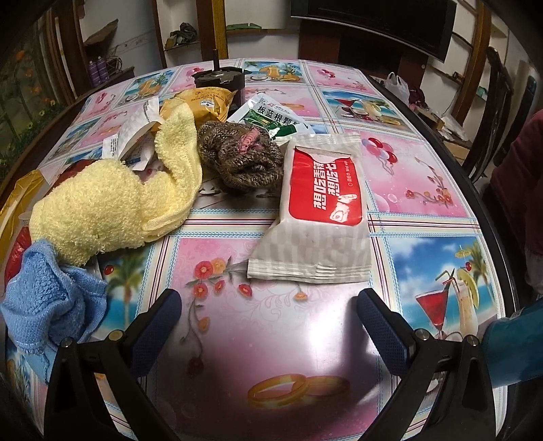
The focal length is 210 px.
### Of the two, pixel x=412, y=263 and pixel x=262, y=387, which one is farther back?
pixel x=412, y=263

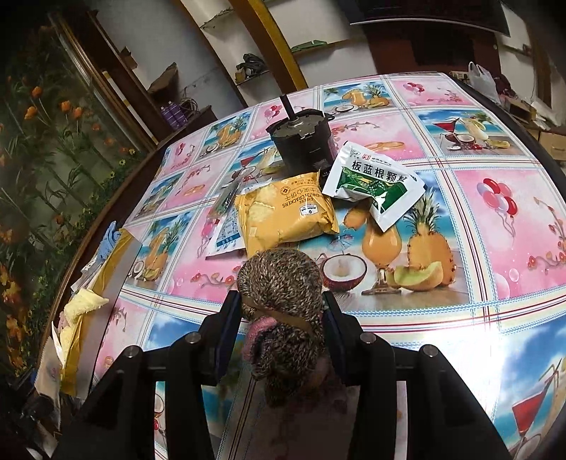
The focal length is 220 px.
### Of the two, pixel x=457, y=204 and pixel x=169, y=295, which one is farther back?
pixel x=169, y=295

